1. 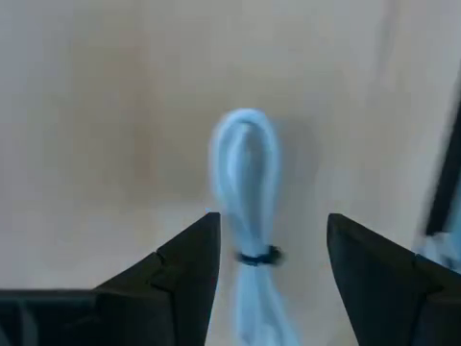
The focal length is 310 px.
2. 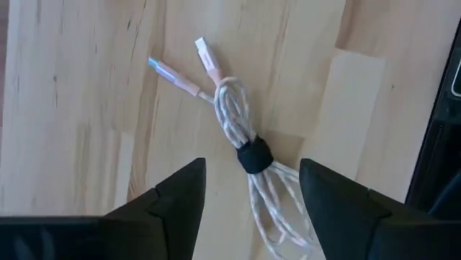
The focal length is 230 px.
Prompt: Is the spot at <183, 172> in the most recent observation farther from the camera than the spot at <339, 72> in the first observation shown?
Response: No.

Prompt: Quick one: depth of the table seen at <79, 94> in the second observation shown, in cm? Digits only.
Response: 15.9

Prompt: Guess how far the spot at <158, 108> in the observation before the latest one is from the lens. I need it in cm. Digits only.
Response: 10.8

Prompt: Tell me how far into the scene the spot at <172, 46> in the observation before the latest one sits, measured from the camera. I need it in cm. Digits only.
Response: 10.3

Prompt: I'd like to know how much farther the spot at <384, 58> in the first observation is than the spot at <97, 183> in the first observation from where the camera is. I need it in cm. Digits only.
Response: 2.1

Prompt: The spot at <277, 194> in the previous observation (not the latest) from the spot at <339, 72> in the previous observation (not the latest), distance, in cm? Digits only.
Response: 5.7

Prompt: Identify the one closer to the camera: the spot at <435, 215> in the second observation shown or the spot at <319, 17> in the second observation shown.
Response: spot at <319, 17> in the second observation shown

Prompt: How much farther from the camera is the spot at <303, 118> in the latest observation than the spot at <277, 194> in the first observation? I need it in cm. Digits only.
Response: 4.2

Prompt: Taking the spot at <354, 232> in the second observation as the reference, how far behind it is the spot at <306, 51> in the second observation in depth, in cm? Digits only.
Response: 10.7

